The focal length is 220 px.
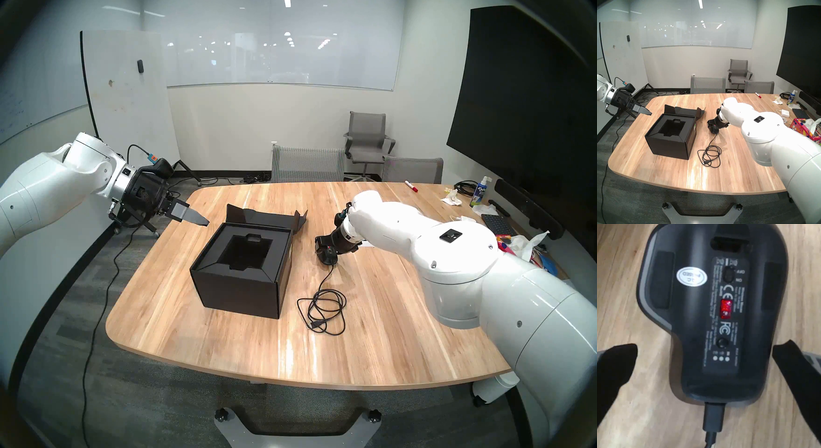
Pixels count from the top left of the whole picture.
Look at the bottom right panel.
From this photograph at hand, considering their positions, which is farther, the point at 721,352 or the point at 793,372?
the point at 721,352

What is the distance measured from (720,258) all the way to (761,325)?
1.66 inches

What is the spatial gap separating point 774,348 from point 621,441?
0.130 m

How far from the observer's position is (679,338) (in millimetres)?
114

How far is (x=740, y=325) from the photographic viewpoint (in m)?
0.114

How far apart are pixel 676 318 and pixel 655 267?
2.9 cm

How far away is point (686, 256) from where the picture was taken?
0.345 feet

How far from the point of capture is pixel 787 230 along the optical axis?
149 mm

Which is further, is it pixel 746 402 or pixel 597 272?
pixel 597 272

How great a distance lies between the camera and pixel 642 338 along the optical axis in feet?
0.535

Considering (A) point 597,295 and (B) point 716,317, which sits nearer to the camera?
(B) point 716,317

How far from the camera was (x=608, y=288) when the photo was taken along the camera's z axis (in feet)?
0.562

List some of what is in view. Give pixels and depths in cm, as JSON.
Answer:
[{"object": "mouse", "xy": [714, 302], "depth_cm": 11.0}]

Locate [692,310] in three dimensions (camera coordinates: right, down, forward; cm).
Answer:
(-0.8, -1.3, 11.1)

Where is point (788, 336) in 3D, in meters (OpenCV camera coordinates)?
(0.054, 0.001, 0.145)

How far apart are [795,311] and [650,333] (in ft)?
0.348

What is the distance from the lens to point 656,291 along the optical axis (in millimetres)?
108

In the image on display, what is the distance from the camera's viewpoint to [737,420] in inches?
5.84
